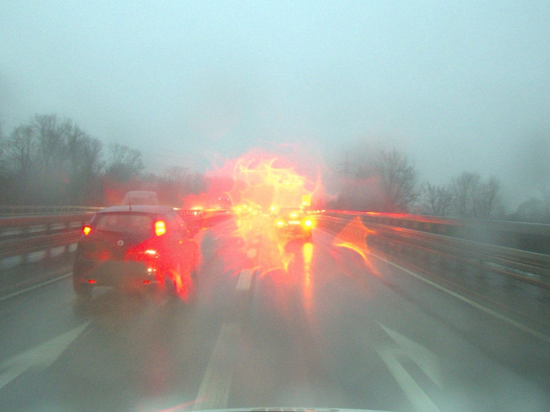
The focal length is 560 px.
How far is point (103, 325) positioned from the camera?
7.28 metres

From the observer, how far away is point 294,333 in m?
6.68

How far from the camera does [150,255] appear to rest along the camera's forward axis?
7566 mm

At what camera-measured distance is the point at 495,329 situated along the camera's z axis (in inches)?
278

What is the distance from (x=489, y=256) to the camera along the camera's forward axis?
1011 cm

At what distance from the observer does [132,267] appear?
7480 millimetres

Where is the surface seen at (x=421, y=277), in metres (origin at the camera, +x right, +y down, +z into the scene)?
(3.12, 1.46, 11.92)

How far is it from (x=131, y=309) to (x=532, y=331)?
5186 millimetres

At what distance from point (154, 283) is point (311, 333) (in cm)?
227

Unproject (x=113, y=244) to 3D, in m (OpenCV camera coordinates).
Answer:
(-2.19, 0.50, 7.50)

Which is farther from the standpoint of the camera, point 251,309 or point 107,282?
point 251,309

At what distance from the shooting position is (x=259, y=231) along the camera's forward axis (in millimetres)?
24089

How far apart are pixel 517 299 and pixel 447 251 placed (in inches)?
214

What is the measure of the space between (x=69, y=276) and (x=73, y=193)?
41.8 inches

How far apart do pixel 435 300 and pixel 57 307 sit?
5.86 meters

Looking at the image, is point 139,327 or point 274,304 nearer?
point 139,327

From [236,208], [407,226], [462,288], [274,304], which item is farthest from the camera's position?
[236,208]

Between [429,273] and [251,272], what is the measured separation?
3.94 m

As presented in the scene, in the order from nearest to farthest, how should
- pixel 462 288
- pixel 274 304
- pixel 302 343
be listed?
pixel 302 343, pixel 274 304, pixel 462 288

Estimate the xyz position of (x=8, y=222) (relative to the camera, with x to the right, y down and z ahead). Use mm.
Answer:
(-5409, 326, 11196)

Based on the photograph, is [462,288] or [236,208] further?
[236,208]

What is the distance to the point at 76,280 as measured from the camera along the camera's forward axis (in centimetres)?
739

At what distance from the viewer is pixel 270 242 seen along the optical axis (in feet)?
78.5
